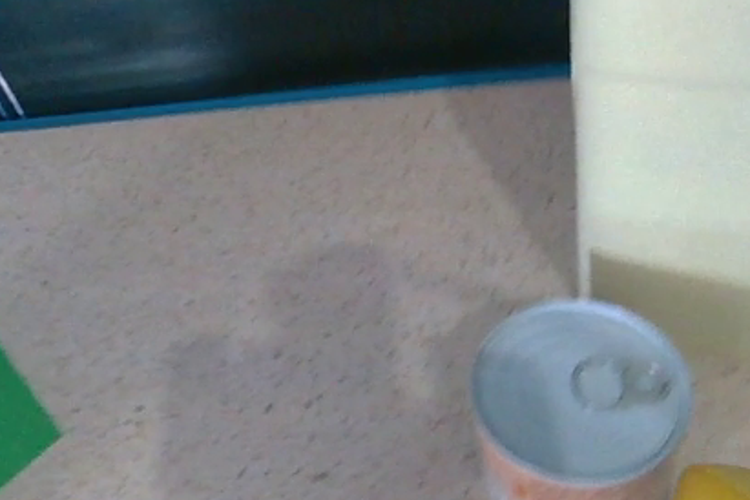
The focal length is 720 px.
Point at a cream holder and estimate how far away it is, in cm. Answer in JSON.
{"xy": [703, 125], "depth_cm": 22.1}
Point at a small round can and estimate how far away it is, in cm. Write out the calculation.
Pixel: (579, 422)
Edges: (475, 423), (688, 423)
Apparent size = 688 − 475 = 213 px
Physical size ≈ 7.0 cm
Depth = focal length × physical size ÷ apparent size = 720 × 7.0 ÷ 213 = 23.7 cm
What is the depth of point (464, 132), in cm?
45.8
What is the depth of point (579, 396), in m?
0.254
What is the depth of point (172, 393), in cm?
37.7
